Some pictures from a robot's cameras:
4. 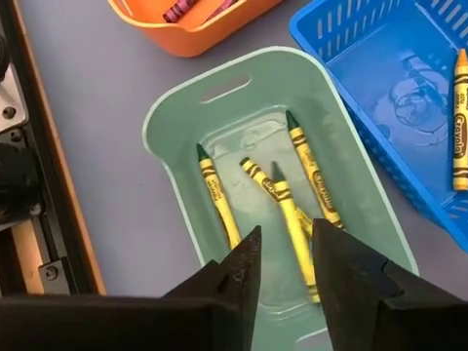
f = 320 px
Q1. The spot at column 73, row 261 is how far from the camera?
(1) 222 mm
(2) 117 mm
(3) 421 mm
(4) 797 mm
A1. 1

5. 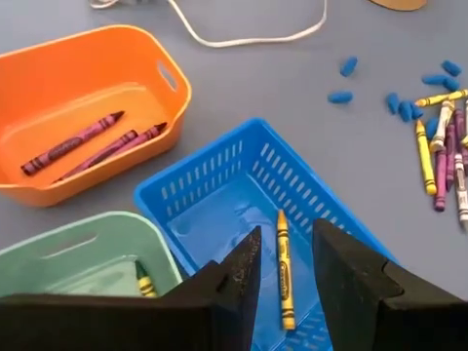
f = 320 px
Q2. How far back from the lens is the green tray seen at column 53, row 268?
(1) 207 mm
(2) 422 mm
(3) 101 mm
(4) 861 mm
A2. 1

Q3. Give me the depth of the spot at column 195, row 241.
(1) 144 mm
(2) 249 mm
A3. 2

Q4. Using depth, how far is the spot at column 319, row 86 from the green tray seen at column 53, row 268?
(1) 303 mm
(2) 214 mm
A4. 1

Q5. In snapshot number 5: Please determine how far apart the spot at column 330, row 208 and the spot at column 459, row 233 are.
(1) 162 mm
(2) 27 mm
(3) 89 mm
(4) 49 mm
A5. 1

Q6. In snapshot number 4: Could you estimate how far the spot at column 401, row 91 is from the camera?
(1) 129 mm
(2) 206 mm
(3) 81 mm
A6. 2

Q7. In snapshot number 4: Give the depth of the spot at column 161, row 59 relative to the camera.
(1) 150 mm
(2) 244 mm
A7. 2

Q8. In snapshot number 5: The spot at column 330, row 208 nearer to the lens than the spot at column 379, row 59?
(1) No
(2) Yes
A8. 2

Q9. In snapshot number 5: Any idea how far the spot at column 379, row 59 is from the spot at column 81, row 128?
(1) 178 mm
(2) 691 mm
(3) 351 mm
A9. 3

